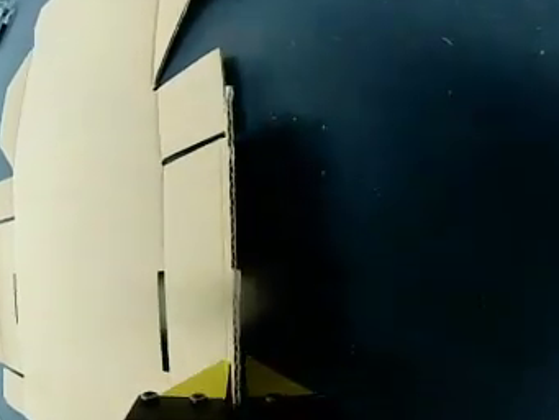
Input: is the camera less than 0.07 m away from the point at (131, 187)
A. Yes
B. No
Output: B
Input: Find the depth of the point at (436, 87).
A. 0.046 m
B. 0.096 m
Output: B
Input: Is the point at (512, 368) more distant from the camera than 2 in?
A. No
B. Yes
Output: B
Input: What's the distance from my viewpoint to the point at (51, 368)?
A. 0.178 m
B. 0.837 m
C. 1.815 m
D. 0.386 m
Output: A
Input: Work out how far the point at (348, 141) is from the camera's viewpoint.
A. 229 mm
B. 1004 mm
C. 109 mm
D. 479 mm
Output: C
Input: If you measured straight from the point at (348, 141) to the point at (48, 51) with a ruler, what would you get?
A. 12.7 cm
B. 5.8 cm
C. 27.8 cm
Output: C
